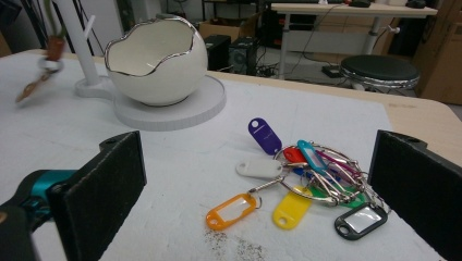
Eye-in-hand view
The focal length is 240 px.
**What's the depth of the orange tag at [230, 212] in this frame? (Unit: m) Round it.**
0.20 m

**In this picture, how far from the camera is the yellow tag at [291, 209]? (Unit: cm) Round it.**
20 cm

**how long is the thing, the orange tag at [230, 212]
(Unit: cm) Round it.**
5 cm

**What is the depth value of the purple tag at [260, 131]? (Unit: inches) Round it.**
10 in

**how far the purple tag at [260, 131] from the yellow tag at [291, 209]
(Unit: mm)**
88 mm

